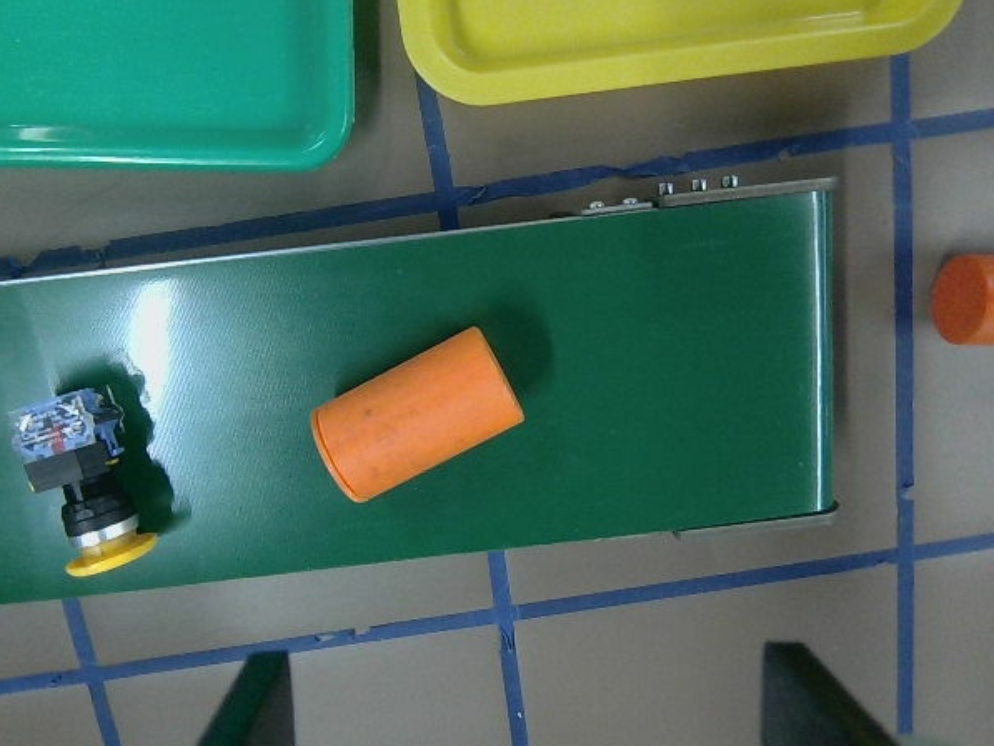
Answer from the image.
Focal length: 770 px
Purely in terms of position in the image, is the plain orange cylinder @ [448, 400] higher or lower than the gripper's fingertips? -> higher
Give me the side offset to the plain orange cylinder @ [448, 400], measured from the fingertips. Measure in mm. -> left by 19 millimetres
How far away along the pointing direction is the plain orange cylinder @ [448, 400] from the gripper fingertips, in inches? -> about 6.6 inches
